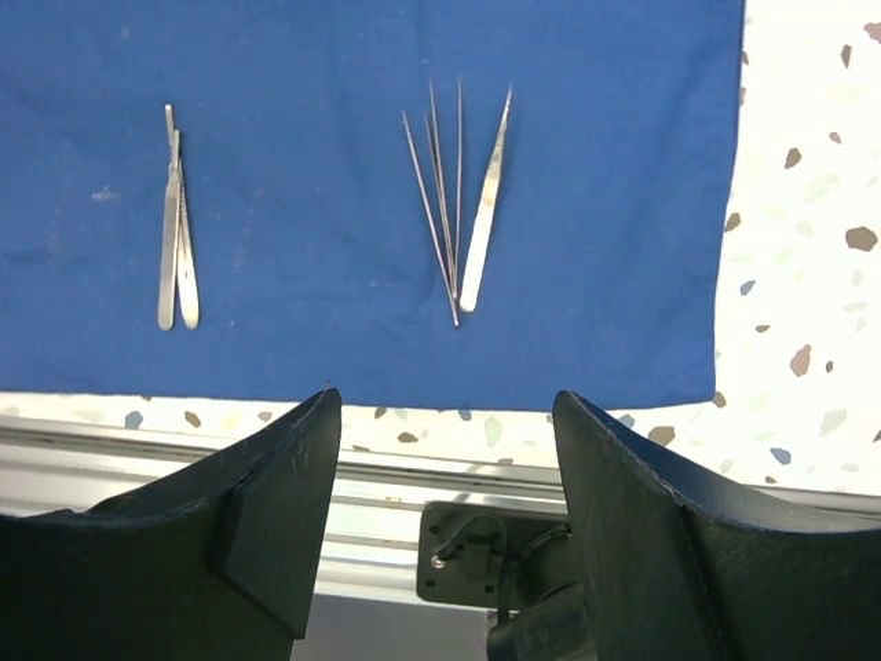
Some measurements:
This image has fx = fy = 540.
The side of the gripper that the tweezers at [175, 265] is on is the left.
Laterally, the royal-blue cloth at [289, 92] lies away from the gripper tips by 9.5 centimetres left.
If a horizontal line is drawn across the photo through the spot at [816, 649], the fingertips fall above it.
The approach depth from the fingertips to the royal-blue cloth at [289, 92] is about 23.6 centimetres.
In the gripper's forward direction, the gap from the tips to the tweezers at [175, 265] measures 17.5 centimetres.
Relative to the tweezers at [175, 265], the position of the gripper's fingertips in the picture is lower.
